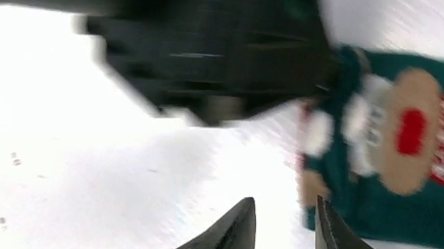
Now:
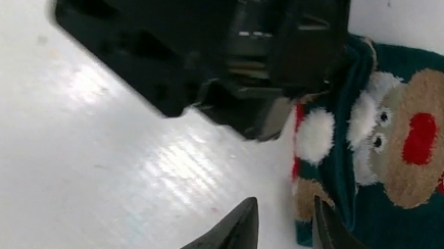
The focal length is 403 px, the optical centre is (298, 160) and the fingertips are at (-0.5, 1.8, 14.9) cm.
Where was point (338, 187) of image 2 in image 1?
[333, 175]
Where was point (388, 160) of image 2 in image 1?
[383, 153]
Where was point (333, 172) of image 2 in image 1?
[328, 163]
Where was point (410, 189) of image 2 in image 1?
[405, 178]
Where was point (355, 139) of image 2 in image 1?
[350, 135]
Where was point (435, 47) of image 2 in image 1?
[423, 49]
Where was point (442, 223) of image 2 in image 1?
[436, 208]
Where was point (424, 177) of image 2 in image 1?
[417, 166]
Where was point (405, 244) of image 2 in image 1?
[403, 227]
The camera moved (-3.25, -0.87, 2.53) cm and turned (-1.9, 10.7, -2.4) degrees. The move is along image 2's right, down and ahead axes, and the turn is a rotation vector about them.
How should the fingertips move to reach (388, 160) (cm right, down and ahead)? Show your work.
In image 1: (383, 153)
Lens distortion: small
With the camera's turn undone = (383, 153) rotated by (1.9, -10.7, 2.4) degrees = (307, 142)
Disparity in x = 307 - 388 = -81 px
Pixels from centre = 307 - 298 = 9 px
Depth = (focal length × move right - pixels from centre × move ahead) / disparity = (403 × (-3.25) - 9 × 2.53) / (-81) = (-1309.75 - 22.77) / (-81) = -1332.52 / (-81) = 16.5 cm
Right of the camera = (x - centre x) × depth / focal length = (388 - 298) × 16.5 / 403 = 3.7 cm
Down from the camera = (y - centre y) × depth / focal length = (160 - 160) × 16.5 / 403 = 0.0 cm
Offset = (right, down, depth) - fingertips = (3.7, 0.0, 16.5) - (-0.5, 1.8, 14.9) = (4.2, -1.8, 1.6) cm
Between the fingers? no
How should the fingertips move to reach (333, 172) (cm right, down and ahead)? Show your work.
In image 1: (328, 163)
Lens distortion: small
With the camera's turn undone = (328, 163) rotated by (1.9, -10.7, 2.4) degrees = (253, 149)
Disparity in x = 253 - 333 = -80 px
Pixels from centre = 253 - 298 = -45 px
Depth = (focal length × move right - pixels from centre × move ahead) / disparity = (403 × (-3.25) - (-45) × 2.53) / (-80) = (-1309.75 - (-113.85)) / (-80) = -1195.9 / (-80) = 14.9 cm
Right of the camera = (x - centre x) × depth / focal length = (333 - 298) × 14.9 / 403 = 1.3 cm
Down from the camera = (y - centre y) × depth / focal length = (172 - 160) × 14.9 / 403 = 0.4 cm
Offset = (right, down, depth) - fingertips = (1.3, 0.4, 14.9) - (-0.5, 1.8, 14.9) = (1.8, -1.4, 0.0) cm
Between the fingers? maybe
